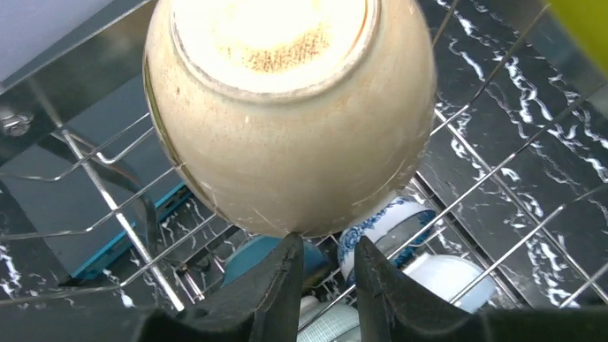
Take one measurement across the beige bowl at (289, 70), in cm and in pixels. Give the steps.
Real span: about 9.3 cm
Edge pixels: (150, 108), (432, 108)
Apparent span = 432 - 150 = 282 px
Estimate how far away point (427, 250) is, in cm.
48.7
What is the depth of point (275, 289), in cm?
8.9
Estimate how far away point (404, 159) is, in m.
0.133
